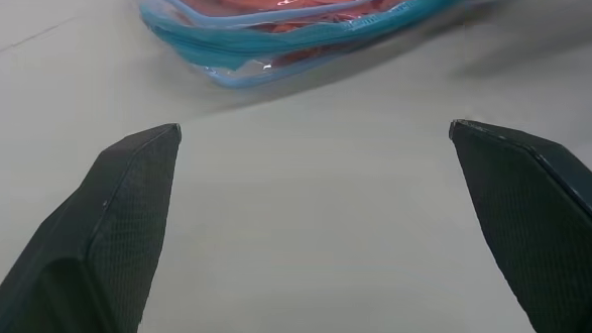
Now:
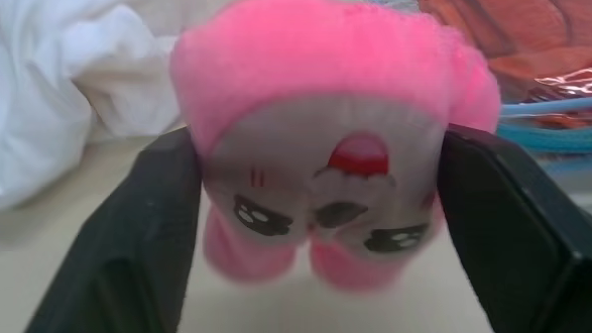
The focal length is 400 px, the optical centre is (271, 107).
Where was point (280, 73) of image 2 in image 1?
out of view
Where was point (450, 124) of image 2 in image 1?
moved
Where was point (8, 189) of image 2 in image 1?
out of view
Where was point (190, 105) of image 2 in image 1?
moved
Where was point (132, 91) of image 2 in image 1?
out of view
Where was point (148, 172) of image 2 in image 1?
on the gripper
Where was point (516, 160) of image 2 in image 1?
on the gripper
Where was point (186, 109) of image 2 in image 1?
moved
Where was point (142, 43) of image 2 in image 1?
out of view
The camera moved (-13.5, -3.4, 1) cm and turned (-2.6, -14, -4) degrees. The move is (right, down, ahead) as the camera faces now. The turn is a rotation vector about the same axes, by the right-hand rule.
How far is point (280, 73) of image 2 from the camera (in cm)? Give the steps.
Same point in image 1: out of view, so can't triangulate
Depth by eye ≈ 7.3 cm
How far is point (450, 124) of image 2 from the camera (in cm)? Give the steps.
Same point in image 1: it moved, so can't triangulate
Depth by eye ≈ 8.7 cm
